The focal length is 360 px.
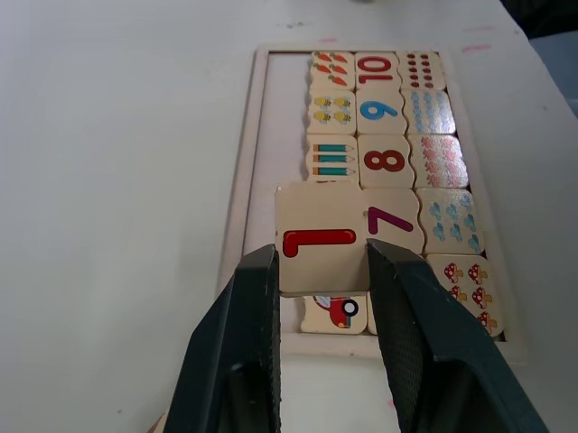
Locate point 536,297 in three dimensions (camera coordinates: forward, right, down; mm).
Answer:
(155, 109, 36)

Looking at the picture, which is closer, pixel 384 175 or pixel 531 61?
pixel 384 175

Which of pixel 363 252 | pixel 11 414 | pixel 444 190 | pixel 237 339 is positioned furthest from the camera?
pixel 444 190

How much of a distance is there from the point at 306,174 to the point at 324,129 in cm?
3.2

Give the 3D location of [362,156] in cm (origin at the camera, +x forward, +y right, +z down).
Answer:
(19.1, 3.9, -3.2)

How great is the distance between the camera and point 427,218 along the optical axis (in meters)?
0.171

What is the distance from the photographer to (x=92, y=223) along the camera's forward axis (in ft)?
0.588

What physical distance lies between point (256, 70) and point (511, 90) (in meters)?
0.161

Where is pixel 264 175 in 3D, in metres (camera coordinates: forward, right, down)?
(0.189, -0.014, -0.022)

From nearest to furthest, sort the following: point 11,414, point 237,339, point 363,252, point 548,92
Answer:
point 237,339 → point 363,252 → point 11,414 → point 548,92

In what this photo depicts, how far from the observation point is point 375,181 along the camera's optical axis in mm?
183

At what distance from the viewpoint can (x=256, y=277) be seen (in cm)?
7.8

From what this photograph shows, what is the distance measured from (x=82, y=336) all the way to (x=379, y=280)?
5.26 inches

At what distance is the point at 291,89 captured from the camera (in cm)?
22.1

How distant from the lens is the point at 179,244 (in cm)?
17.2

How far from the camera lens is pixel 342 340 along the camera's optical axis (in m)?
0.147

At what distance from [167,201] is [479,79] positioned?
204 millimetres

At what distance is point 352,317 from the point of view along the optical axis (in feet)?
0.491

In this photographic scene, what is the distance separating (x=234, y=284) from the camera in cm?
7.6

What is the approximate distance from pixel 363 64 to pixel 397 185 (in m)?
0.094

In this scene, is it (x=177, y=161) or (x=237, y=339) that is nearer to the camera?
(x=237, y=339)

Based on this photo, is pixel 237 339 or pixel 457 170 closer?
pixel 237 339

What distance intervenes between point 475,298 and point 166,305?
0.444 ft
